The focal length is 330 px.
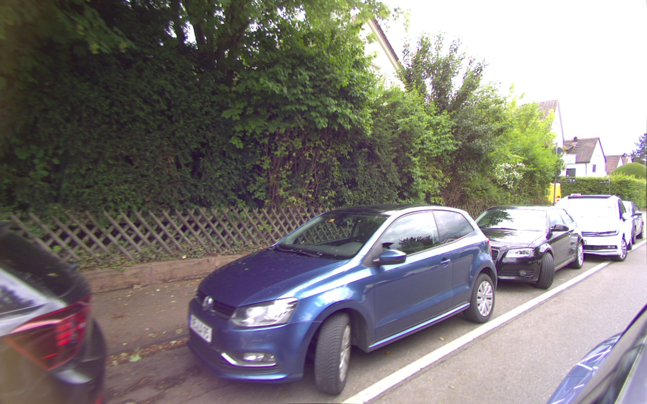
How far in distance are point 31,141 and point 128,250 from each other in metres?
1.84

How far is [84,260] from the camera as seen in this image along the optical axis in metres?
4.63

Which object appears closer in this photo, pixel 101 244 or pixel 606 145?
pixel 101 244

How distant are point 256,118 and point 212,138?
842mm

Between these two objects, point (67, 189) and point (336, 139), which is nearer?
point (67, 189)

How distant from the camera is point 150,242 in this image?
16.9 ft

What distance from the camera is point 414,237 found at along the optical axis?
484 cm

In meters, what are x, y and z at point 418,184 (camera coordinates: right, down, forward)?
(2.85, -0.38, 9.62)

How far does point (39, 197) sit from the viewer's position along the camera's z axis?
4.38 meters

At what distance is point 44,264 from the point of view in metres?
4.35

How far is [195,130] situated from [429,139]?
6.57 m

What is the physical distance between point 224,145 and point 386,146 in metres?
4.30

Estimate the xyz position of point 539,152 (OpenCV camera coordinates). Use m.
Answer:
(9.47, -1.91, 14.36)

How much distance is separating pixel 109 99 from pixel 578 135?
7782 cm

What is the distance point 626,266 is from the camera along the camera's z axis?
7.49 meters

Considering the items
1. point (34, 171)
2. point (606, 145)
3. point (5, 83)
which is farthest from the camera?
point (606, 145)

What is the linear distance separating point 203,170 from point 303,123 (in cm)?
200

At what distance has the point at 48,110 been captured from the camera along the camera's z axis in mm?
4272

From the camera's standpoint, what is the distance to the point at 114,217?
15.8 ft

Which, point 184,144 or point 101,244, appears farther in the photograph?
point 184,144

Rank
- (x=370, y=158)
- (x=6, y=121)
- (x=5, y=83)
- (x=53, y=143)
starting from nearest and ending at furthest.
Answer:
(x=5, y=83) → (x=6, y=121) → (x=53, y=143) → (x=370, y=158)

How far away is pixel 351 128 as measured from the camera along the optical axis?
23.0ft

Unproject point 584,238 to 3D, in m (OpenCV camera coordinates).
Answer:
(6.14, 0.91, 7.73)
